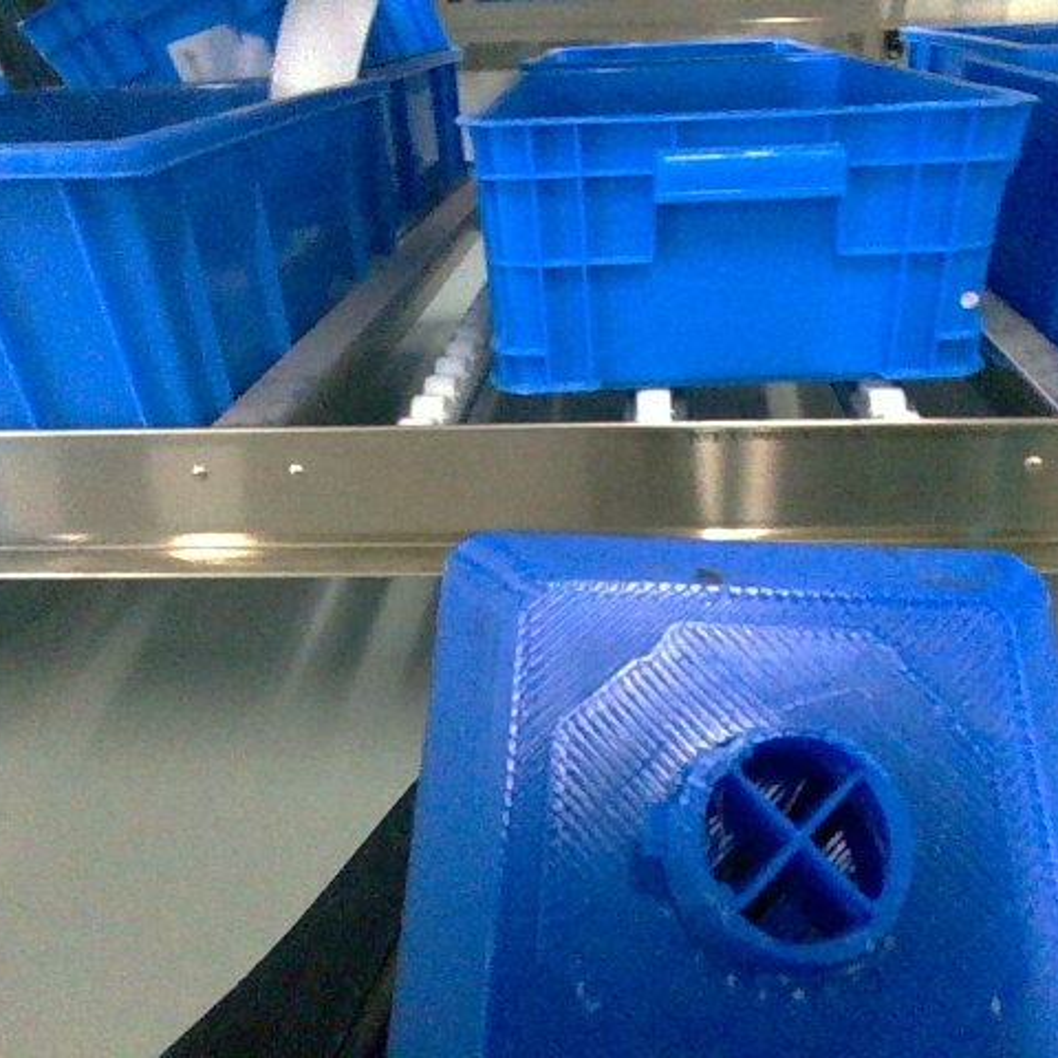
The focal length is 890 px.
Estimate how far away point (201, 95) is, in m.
0.84
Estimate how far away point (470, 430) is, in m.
0.49
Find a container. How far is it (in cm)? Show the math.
Position in the image: (684, 241)
Edge pixels: (483, 231), (994, 212)
Span in the image = √((994 - 483)² + (231 - 212)²) = 511 px
Physical span ≈ 29.5 cm
Depth = focal length × physical span / span in the image = 890 × 29.5 / 511 = 51.4 cm
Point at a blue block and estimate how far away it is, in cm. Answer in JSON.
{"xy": [754, 803], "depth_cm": 6.3}
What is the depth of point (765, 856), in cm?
6.3
